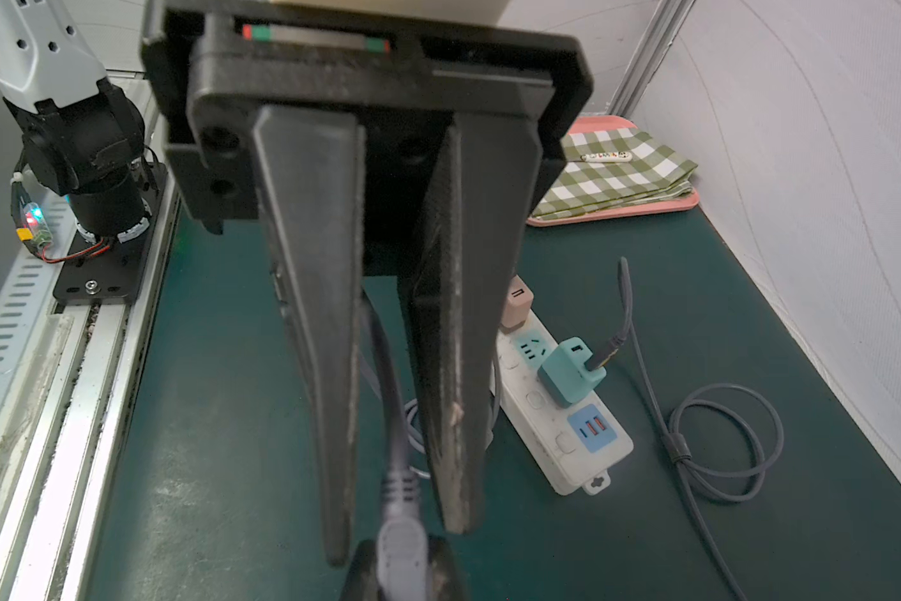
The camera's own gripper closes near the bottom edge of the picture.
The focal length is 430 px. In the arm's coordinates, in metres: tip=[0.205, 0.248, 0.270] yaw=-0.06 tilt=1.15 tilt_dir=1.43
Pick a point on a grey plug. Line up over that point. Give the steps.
Grey plug: pixel (402, 579)
Going straight down, the gripper lands at: (399, 567)
Error right in the picture ~ -0.003 m
Error up in the picture ~ -0.005 m
Picture right, in the arm's axes = (cos(yaw), sin(yaw)) = (cos(-0.06), sin(-0.06)) = (0.998, -0.060)
Picture up, in the arm's axes = (-sin(yaw), cos(yaw)) = (0.060, 0.998)
Move = error right * picture right + error up * picture up = -0.003 * (0.998, -0.060) + (-0.005) * (0.060, 0.998) = (-0.003, -0.005) m
Target = tip + move = (0.205, 0.248) + (-0.003, -0.005) = (0.202, 0.243) m
Distance to move = sqrt((-0.003)**2 + (-0.005)**2) = 0.006 m
Lined up already (within 0.02 m)? 0.006 < 0.02, so yes
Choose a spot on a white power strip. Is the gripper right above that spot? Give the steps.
White power strip: pixel (556, 412)
Going straight down, the gripper lands at: (399, 567)
Error right in the picture ~ 0.185 m
Error up in the picture ~ 0.167 m
Picture right, in the arm's axes = (cos(yaw), sin(yaw)) = (cos(-0.06), sin(-0.06)) = (0.998, -0.060)
Picture up, in the arm's axes = (-sin(yaw), cos(yaw)) = (0.060, 0.998)
Move = error right * picture right + error up * picture up = 0.185 * (0.998, -0.060) + 0.167 * (0.060, 0.998) = (0.195, 0.156) m
Target = tip + move = (0.205, 0.248) + (0.195, 0.156) = (0.400, 0.404) m
Distance to move = sqrt(0.195**2 + 0.156**2) = 0.250 m
Lined up (within 0.02 m)? 0.250 >= 0.02, so no
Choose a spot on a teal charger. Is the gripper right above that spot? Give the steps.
Teal charger: pixel (571, 372)
Going straight down, the gripper lands at: (399, 567)
Error right in the picture ~ 0.186 m
Error up in the picture ~ 0.186 m
Picture right, in the arm's axes = (cos(yaw), sin(yaw)) = (cos(-0.06), sin(-0.06)) = (0.998, -0.060)
Picture up, in the arm's axes = (-sin(yaw), cos(yaw)) = (0.060, 0.998)
Move = error right * picture right + error up * picture up = 0.186 * (0.998, -0.060) + 0.186 * (0.060, 0.998) = (0.197, 0.174) m
Target = tip + move = (0.205, 0.248) + (0.197, 0.174) = (0.402, 0.422) m
Distance to move = sqrt(0.197**2 + 0.174**2) = 0.263 m
Lined up (within 0.02 m)? 0.263 >= 0.02, so no
